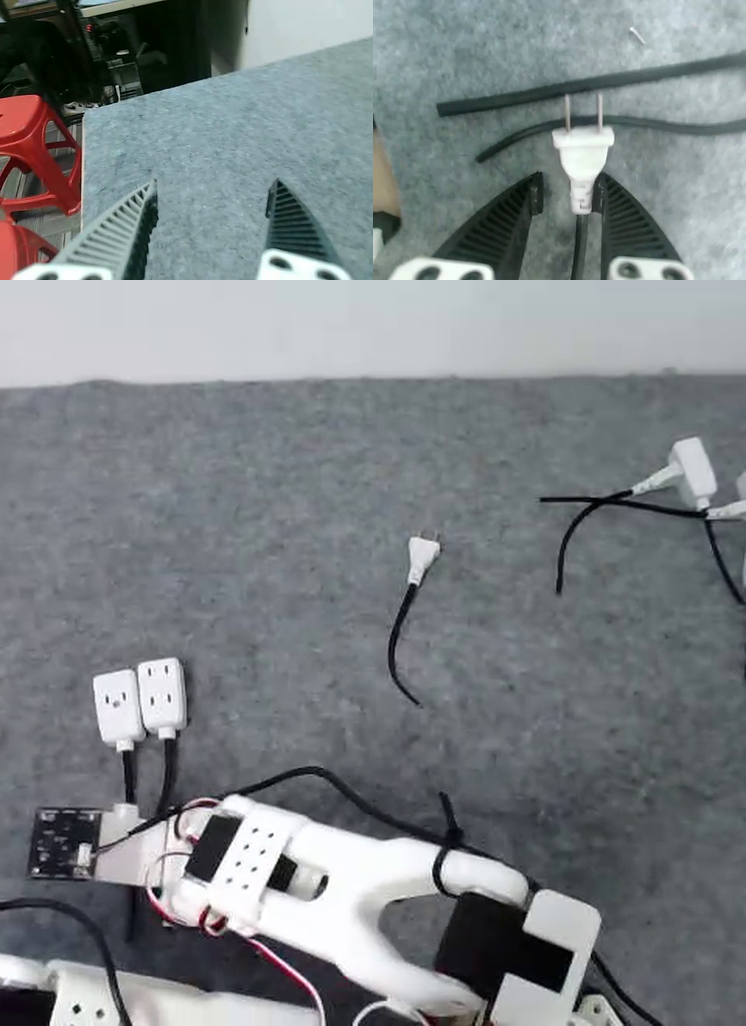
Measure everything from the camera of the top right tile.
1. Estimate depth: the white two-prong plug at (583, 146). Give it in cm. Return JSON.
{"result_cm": 10.2}
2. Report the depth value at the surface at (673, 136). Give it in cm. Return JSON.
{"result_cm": 11.9}
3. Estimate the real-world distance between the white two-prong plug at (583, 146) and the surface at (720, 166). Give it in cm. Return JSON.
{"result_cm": 7.1}
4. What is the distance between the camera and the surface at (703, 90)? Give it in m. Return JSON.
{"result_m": 0.117}
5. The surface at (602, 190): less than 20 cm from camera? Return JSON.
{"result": true}
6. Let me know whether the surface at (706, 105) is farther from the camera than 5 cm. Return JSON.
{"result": true}
